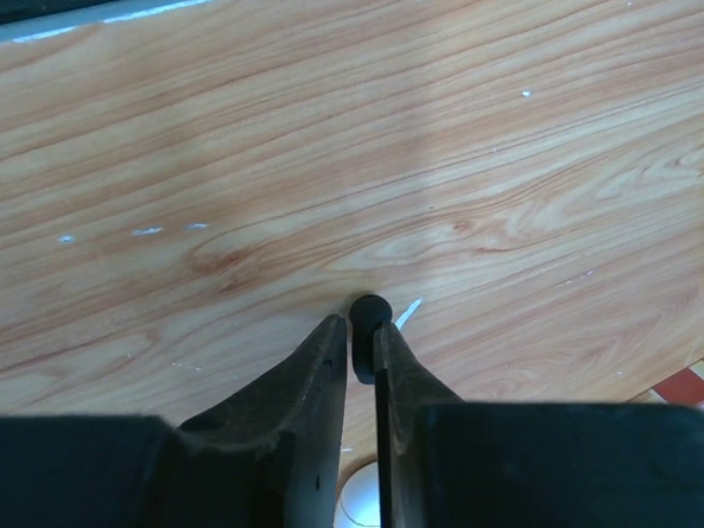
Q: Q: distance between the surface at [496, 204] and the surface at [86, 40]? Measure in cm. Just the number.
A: 11.2
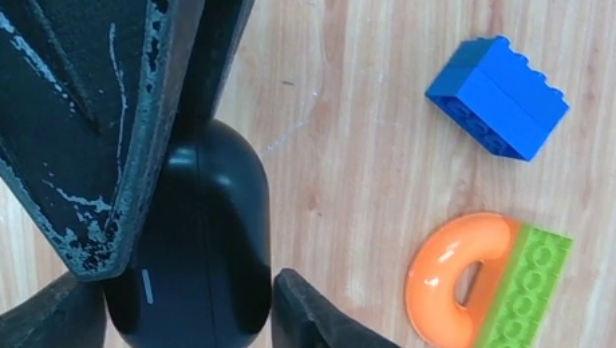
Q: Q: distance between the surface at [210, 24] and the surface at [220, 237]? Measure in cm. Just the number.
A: 4.3
